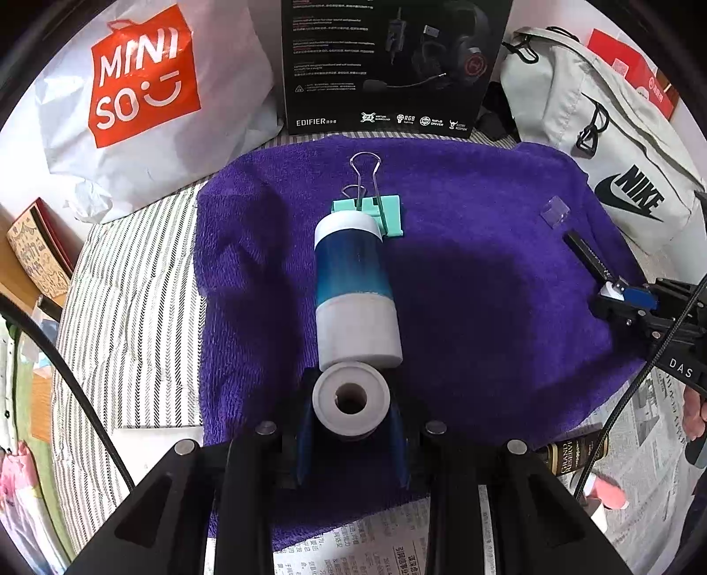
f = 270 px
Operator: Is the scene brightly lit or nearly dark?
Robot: Brightly lit
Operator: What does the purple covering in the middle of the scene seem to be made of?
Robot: It seems to be made of soft, fuzzy fabric.
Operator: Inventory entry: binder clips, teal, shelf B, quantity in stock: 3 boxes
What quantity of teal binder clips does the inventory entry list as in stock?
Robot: 3 boxes
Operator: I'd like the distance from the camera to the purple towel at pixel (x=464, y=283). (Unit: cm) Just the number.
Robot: 15.4
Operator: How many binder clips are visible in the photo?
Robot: There is one binder clip.
